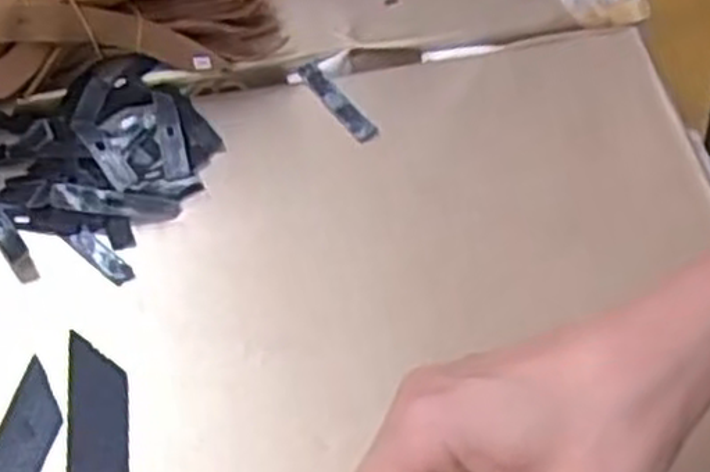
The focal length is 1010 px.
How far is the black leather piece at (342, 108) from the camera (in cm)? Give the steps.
Opposite edges: (302, 65), (372, 140)
Physical size ≈ 4.7 cm
Apparent size = sqrt((372 - 302)^2 + (140 - 65)^2) = 103 px
Distance from the camera = focal length * physical size / apparent size = 1010 * 4.7 / 103 = 46.1 cm
